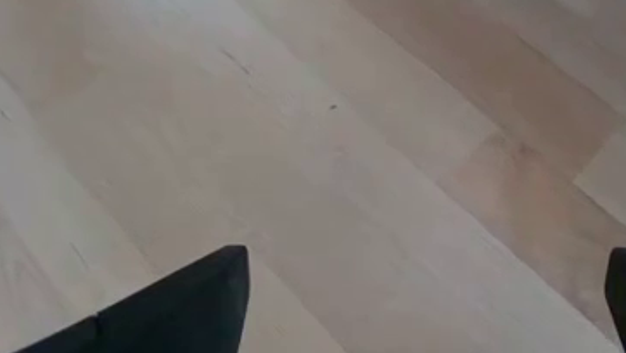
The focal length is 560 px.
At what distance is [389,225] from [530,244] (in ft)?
0.238

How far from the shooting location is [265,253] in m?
0.307

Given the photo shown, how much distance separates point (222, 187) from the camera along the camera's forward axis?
327 millimetres

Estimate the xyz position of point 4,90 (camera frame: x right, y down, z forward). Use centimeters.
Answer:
(-19.8, -5.5, 38.9)

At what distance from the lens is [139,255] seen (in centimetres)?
32.6

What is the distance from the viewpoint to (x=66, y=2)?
40.2cm

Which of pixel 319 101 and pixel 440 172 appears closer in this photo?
pixel 440 172

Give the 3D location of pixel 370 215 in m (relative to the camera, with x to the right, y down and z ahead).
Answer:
(0.032, 0.021, 0.300)

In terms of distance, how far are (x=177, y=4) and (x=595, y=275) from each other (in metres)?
0.301

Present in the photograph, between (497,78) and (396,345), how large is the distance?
155mm

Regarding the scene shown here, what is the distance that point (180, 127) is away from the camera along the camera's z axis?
0.347 metres

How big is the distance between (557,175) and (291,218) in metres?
0.144

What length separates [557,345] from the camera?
10.06 inches

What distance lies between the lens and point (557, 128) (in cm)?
28.9

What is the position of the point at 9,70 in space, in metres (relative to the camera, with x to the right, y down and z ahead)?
(-0.197, -0.070, 0.393)

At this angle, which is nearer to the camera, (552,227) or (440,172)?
(552,227)

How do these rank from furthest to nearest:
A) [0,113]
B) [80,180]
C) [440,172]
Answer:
[0,113], [80,180], [440,172]

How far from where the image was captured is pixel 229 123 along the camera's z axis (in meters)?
0.340

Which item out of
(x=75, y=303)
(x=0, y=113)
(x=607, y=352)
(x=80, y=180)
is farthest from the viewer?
(x=0, y=113)

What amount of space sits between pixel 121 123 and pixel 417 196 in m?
0.187

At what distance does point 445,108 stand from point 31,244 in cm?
25.0

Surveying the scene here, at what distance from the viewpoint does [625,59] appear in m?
0.292
